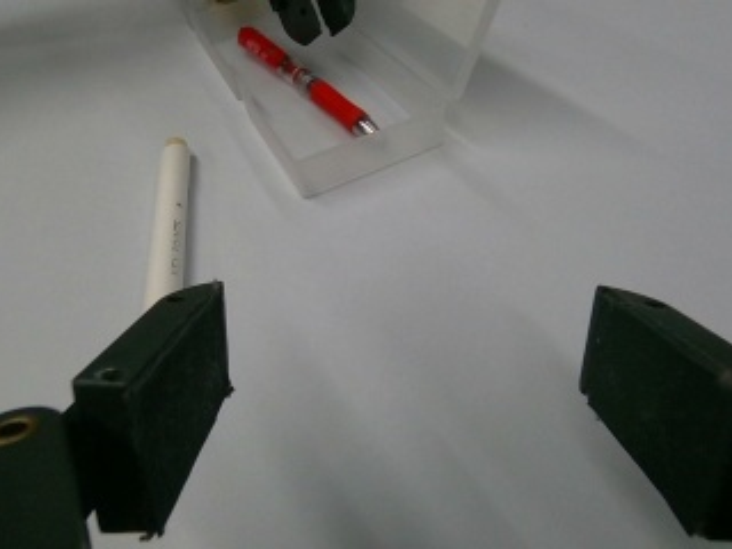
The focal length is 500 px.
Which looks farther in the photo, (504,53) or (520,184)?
(504,53)

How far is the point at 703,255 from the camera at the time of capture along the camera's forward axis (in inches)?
6.67

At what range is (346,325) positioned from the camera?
0.164m

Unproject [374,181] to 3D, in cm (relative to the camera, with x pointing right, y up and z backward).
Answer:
(0.3, 3.9, -20.7)

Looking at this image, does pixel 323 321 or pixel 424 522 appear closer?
pixel 424 522

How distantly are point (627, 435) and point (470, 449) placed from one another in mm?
55

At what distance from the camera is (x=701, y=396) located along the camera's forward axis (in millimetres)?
70

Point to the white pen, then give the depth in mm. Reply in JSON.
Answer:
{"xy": [170, 225], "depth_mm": 191}

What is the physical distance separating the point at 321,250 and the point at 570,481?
10.9cm

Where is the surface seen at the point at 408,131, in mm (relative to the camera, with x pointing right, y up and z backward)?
(17, 59, -207)

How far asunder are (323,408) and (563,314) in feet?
0.266

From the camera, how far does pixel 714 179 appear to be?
19.1 cm

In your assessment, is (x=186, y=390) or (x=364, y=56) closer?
(x=186, y=390)

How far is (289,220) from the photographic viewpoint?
0.647 ft

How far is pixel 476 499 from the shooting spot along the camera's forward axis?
0.417 ft

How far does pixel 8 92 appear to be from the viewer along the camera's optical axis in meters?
0.290

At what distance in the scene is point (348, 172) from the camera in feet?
0.674

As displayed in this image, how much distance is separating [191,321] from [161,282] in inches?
4.07
